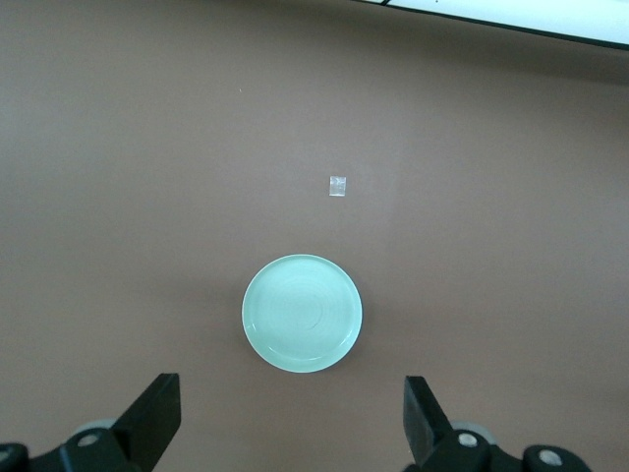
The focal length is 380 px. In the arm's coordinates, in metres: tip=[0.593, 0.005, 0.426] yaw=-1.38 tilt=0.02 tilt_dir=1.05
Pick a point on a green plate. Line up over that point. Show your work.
Green plate: pixel (302, 309)
Where the gripper would land: (316, 259)
Offset right in the image ≈ -0.023 m
Offset up in the image ≈ -0.078 m
Image right, in the arm's axes = (cos(yaw), sin(yaw)) = (cos(-1.38), sin(-1.38)) = (0.190, -0.982)
Image up, in the arm's axes = (-sin(yaw), cos(yaw)) = (0.982, 0.190)
Move = offset right × image right + offset up × image up = -0.023 × (0.190, -0.982) + (-0.078) × (0.982, 0.190) = (-0.081, 0.008) m
New position = tip + move = (0.593, 0.005) + (-0.081, 0.008) = (0.512, 0.013) m
Length of the move = √((-0.081)² + 0.008²) = 0.081 m
Lined up before moving (within 0.02 m)? 0.081 ≥ 0.02, so no
